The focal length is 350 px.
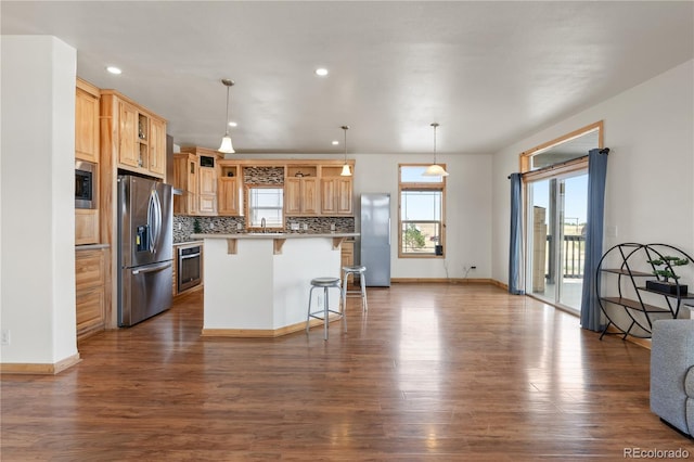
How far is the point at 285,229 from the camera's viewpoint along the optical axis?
748cm

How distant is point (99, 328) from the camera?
13.0 ft

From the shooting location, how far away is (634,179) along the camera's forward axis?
377 centimetres

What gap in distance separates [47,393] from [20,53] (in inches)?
106

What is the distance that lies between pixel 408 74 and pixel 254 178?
4.80 meters

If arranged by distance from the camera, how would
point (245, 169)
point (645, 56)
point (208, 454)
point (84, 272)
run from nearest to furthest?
point (208, 454)
point (645, 56)
point (84, 272)
point (245, 169)

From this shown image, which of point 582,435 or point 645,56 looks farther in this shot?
point 645,56

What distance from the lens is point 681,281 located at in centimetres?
328

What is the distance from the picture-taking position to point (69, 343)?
3.06 m

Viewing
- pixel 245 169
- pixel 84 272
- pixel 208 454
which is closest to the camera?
pixel 208 454

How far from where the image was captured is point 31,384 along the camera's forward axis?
267 cm

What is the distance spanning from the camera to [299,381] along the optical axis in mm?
2754

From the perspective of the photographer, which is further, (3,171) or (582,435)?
(3,171)

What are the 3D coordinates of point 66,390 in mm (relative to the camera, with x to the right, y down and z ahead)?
(-2055, 1173, 2574)

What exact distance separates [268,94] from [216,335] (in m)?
2.80

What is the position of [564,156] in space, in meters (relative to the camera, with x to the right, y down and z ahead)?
(3.27, -1.12, 5.27)

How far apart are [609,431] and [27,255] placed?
4.37 metres

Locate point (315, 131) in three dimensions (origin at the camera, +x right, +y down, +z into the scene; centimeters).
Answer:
(-52, -163, 576)

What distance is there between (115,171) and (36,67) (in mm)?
1331

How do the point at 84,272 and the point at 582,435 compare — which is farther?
the point at 84,272

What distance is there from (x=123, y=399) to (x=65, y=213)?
1.69m

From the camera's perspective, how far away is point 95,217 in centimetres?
397

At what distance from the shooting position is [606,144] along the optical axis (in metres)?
4.18
